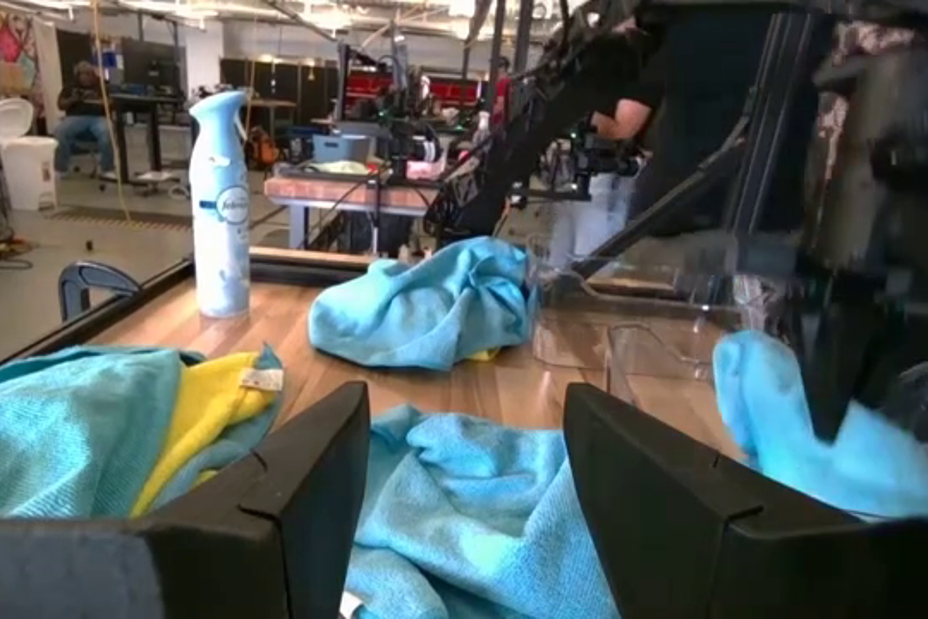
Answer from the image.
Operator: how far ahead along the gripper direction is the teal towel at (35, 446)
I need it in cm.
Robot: 14.0 cm.
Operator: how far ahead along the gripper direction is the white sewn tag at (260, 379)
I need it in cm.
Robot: 29.2 cm.
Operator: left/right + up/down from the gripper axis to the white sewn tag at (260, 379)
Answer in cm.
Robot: 13.8 cm left and 13.9 cm down.
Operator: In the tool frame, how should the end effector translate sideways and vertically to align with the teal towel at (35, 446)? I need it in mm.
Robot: 205 mm left and 101 mm down.
